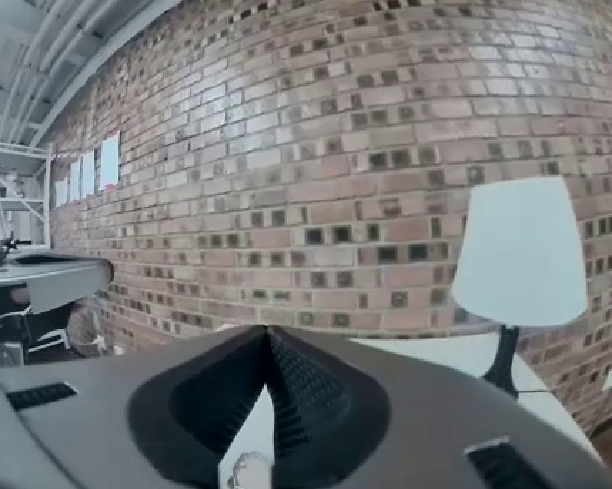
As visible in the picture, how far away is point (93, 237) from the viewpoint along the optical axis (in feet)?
2.824

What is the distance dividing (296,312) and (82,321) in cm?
169.9

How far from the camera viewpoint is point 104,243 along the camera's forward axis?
0.830 m

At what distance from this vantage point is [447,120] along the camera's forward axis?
0.457 metres

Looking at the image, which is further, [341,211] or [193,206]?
[193,206]

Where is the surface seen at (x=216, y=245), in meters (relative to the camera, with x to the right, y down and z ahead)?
(-0.287, 0.009, 0.652)

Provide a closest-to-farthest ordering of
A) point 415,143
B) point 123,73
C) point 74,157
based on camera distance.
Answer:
point 415,143 < point 123,73 < point 74,157

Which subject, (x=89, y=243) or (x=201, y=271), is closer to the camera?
(x=201, y=271)

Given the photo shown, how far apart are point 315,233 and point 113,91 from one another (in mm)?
1372

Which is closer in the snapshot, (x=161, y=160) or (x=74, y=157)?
(x=161, y=160)

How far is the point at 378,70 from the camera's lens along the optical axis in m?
0.473

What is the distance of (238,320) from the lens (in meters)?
0.664

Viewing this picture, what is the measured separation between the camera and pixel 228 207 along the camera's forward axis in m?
0.625

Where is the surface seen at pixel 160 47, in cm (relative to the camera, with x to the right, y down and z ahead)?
(-66.2, -93.6, 61.6)

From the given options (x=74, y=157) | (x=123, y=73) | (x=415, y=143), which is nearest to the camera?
(x=415, y=143)

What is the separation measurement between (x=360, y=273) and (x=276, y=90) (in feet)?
1.894

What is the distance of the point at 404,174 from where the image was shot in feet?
1.654

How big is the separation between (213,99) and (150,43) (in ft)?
2.280

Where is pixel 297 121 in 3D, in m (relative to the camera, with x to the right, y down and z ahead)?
(-0.015, -0.343, 0.544)

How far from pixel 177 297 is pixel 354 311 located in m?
0.626

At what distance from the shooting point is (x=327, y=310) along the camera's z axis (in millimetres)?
590

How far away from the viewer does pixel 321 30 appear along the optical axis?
0.482 meters

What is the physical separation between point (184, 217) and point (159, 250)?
0.649ft
